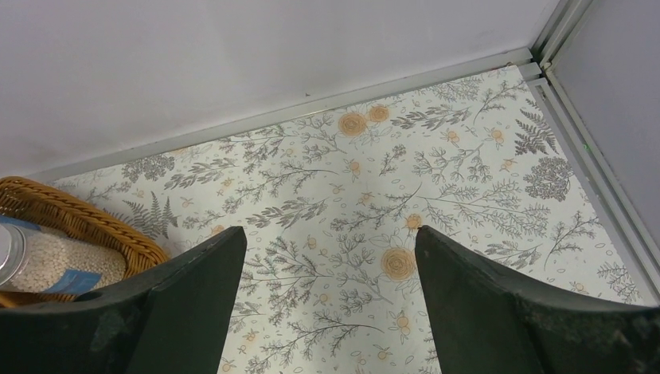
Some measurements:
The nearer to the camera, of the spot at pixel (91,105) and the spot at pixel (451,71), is the spot at pixel (91,105).
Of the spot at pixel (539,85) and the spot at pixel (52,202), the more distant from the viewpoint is the spot at pixel (539,85).
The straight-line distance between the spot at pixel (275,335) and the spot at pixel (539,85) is 19.7 inches.
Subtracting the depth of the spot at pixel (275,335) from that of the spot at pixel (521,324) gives -13.0 inches.
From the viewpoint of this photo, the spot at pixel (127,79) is 16.2 inches away.
